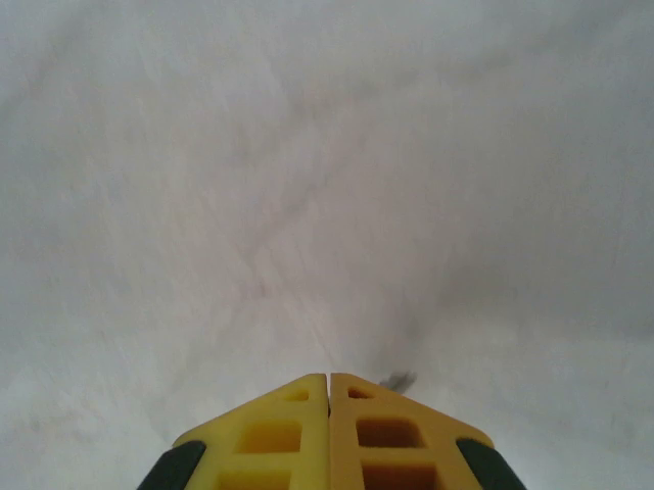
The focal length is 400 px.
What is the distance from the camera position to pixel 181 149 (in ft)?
0.648

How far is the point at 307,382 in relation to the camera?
8.5 cm

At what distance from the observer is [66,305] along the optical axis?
21.8cm

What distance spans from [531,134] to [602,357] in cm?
8.3

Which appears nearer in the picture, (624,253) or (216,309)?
(624,253)

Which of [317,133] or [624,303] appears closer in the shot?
[624,303]

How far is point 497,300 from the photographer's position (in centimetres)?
14.9

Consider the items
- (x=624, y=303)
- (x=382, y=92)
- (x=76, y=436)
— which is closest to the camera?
(x=624, y=303)

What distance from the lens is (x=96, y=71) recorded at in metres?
0.218

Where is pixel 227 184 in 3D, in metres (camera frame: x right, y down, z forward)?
(-0.044, -0.029, 0.188)

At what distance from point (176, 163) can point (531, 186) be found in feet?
0.522

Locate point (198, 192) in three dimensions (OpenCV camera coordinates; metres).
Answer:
(-0.059, -0.026, 0.193)

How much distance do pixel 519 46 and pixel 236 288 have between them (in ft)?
0.498

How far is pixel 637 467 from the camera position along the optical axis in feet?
0.437

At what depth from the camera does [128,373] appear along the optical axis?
20.3 cm

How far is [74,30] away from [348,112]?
6.85 inches

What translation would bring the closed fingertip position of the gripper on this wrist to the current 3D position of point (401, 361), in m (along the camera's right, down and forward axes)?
(0.030, 0.011, 0.066)

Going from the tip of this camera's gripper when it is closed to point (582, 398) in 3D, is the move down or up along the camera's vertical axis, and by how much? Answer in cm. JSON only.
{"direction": "down", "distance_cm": 1.8}

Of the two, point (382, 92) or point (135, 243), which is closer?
point (382, 92)

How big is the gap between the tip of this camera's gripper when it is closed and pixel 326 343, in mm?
77

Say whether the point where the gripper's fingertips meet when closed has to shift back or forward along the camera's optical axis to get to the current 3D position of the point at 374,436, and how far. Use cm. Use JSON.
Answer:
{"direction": "back", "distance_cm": 2.0}

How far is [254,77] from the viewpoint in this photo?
186mm

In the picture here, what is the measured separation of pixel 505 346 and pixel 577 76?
0.333 ft

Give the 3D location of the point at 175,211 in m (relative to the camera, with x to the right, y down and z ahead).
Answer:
(-0.072, -0.017, 0.197)

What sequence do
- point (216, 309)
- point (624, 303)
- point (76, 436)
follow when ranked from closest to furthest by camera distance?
point (624, 303)
point (216, 309)
point (76, 436)

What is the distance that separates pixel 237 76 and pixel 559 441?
20.0cm

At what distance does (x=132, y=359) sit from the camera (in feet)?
0.663
